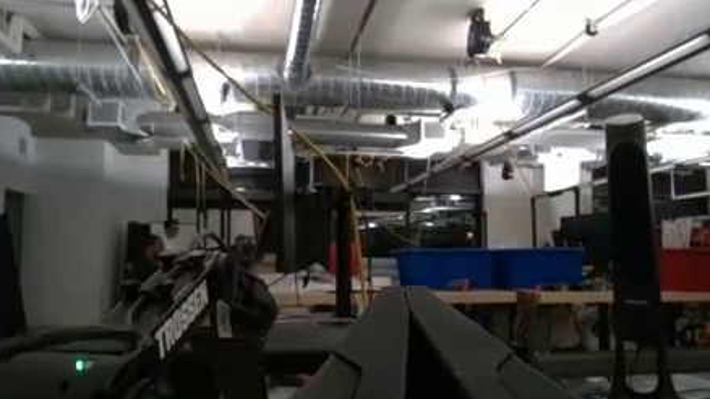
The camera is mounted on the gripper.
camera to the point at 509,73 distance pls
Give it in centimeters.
468.7 cm
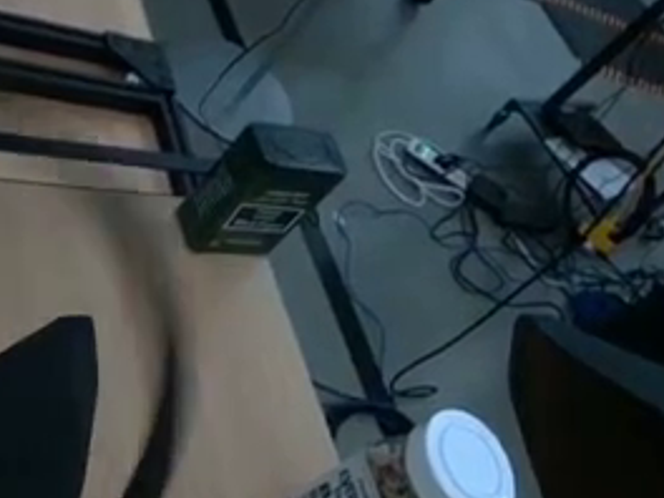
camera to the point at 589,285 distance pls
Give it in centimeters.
258.4 cm
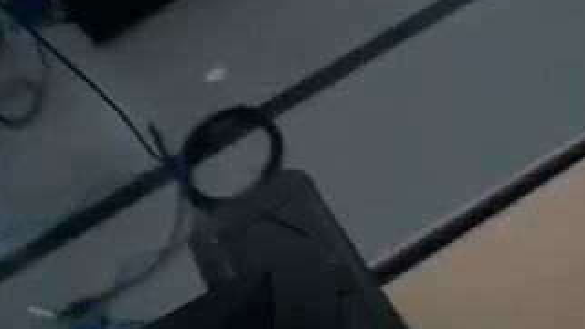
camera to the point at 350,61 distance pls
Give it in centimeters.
159.0 cm
